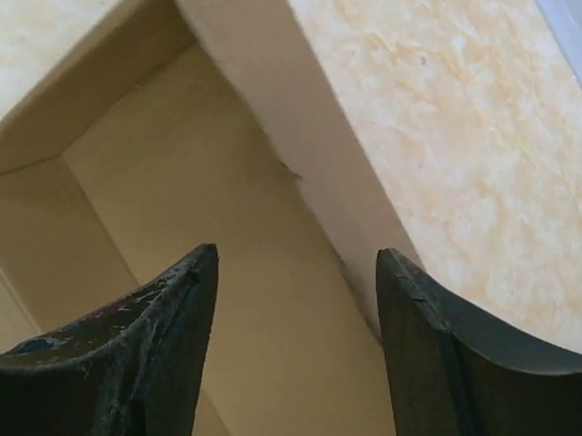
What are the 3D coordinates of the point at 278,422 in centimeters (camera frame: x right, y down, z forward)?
(-0.7, 11.7, 29.1)

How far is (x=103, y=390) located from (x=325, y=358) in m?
0.194

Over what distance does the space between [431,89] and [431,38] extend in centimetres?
4.2

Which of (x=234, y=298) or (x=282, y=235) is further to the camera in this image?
(x=234, y=298)

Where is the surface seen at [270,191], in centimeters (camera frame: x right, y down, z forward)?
(-0.9, -1.2, 22.2)

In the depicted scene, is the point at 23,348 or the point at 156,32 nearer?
the point at 23,348

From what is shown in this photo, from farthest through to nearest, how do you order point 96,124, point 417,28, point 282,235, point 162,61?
point 417,28 → point 96,124 → point 282,235 → point 162,61

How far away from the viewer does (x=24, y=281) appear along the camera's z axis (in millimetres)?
272

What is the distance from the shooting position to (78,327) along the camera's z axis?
86 millimetres

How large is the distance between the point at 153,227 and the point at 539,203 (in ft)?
1.073

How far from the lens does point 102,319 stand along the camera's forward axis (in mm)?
89

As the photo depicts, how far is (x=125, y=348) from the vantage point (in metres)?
0.074

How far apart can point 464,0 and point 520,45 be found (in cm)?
6.7

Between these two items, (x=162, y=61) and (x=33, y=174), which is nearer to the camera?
(x=162, y=61)

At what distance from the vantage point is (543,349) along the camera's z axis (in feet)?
0.239

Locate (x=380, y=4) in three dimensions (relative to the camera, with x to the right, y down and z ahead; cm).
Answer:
(6.9, -16.4, 37.4)

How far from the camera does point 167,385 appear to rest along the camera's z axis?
0.095 meters

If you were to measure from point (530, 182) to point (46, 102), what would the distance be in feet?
1.247

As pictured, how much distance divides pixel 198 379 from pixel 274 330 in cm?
13.9

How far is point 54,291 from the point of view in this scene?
281 mm

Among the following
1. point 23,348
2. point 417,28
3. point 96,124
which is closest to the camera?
point 23,348

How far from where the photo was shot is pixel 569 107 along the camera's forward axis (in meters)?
0.443

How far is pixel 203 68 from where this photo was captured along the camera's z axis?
0.212 m
